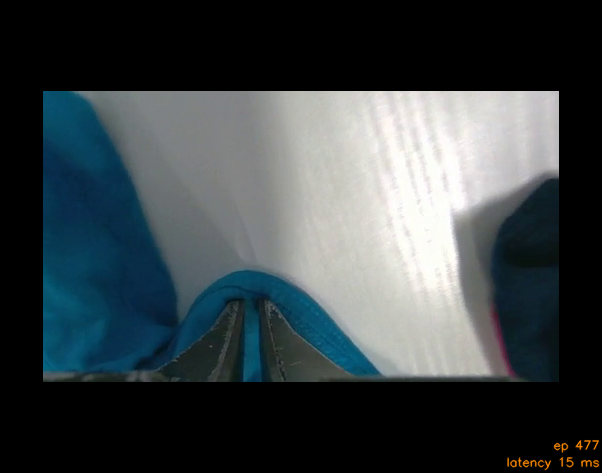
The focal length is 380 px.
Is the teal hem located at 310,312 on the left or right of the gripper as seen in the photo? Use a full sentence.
Compared with the jaws, the teal hem located at 310,312 is off to the right.

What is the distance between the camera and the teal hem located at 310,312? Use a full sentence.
From where the picture was taken, the teal hem located at 310,312 is about 15.4 cm away.

